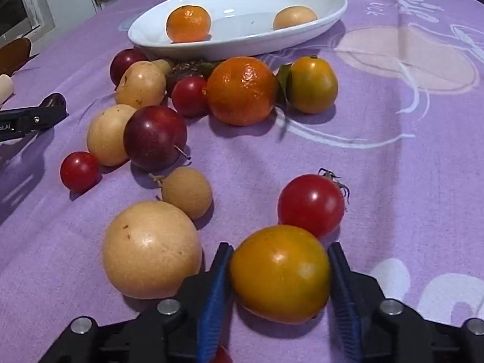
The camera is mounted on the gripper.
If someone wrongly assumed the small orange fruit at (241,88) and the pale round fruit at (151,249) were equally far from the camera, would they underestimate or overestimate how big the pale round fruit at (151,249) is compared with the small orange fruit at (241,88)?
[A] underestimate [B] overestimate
B
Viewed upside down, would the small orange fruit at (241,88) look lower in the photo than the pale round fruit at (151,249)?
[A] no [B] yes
B
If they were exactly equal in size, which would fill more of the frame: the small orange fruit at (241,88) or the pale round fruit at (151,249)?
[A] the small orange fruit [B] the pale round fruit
B
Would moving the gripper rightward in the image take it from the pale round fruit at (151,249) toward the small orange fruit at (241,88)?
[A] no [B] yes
B
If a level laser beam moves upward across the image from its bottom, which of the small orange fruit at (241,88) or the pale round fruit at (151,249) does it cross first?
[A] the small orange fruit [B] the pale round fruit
B
